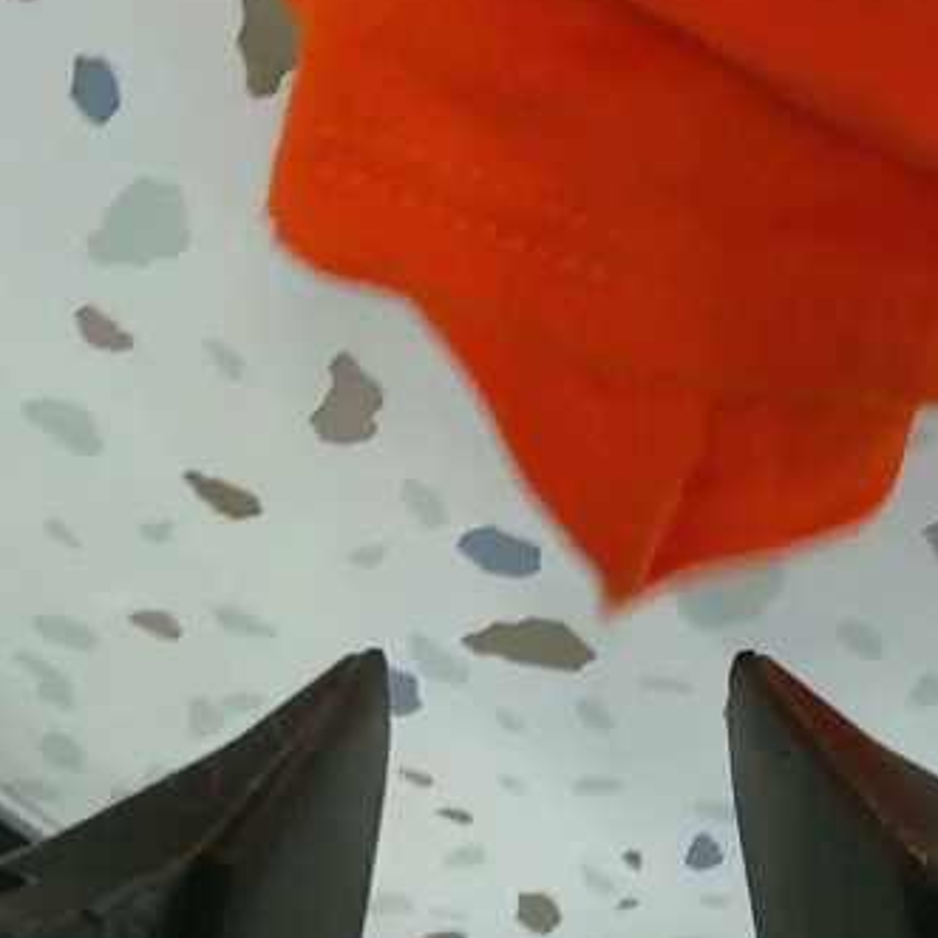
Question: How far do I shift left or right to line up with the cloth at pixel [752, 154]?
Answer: 2.3 centimeters right

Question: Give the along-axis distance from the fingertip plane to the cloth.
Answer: around 3.3 centimeters

